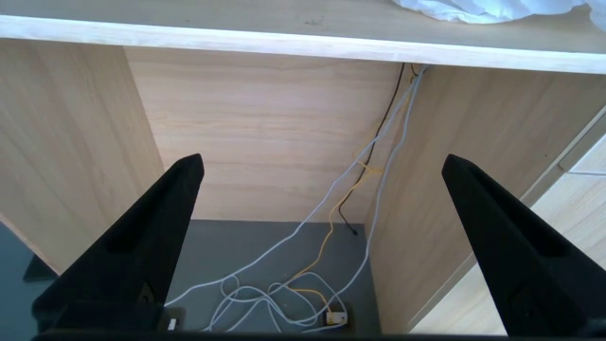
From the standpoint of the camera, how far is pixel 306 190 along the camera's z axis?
1124mm

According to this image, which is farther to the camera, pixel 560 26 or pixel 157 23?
pixel 560 26

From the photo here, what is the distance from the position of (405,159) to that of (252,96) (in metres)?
0.451

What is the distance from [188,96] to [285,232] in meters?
0.607

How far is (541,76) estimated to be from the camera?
1.438ft

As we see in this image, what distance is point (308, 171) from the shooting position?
1056mm

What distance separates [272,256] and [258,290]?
12.9cm

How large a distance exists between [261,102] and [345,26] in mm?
606

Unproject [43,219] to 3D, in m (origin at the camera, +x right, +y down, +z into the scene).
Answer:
(-0.460, 0.072, 0.559)

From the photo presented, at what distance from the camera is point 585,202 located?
1.397 ft

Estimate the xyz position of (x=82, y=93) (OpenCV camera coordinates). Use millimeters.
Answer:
(-437, -168, 624)

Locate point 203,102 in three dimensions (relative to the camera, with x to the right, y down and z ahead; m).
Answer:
(-0.275, -0.205, 0.862)

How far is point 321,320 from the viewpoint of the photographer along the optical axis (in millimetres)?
1028

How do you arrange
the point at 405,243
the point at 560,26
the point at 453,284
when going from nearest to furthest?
the point at 560,26
the point at 453,284
the point at 405,243

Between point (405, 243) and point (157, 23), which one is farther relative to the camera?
point (405, 243)

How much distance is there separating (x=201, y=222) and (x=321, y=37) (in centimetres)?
108.0

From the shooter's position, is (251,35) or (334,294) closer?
(251,35)

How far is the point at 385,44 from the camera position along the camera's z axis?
263mm

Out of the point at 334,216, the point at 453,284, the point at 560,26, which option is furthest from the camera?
the point at 334,216

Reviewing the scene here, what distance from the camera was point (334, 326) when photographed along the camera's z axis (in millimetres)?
1022

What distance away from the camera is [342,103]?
869mm

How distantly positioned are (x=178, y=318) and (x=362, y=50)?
1.038 meters

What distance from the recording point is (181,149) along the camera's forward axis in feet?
3.224
